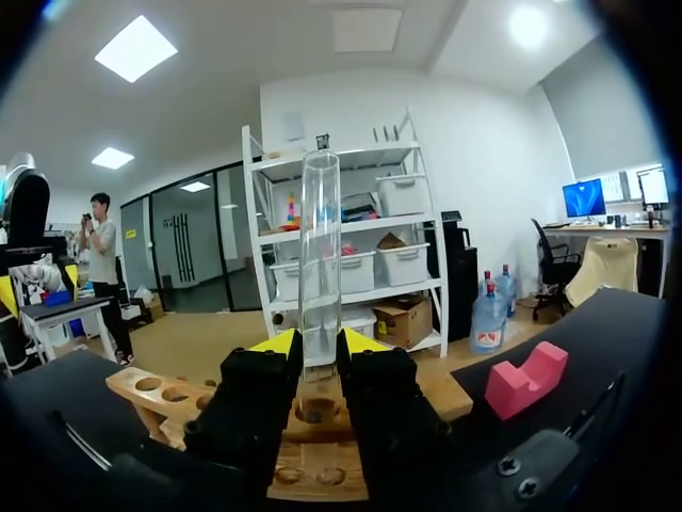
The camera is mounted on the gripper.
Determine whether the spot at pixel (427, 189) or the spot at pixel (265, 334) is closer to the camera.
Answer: Pretty sure it's the spot at pixel (427, 189).
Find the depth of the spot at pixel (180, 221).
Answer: The spot at pixel (180, 221) sits about 10.8ft away.
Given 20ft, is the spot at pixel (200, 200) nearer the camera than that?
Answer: Yes.
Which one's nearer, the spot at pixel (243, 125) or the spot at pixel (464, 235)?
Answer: The spot at pixel (464, 235), it seems.
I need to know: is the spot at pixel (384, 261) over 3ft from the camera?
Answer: Yes.
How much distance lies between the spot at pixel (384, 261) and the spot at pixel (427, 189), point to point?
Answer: Close to 1.7ft.
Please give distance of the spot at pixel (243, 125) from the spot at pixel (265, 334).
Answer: I'd say 8.9ft.
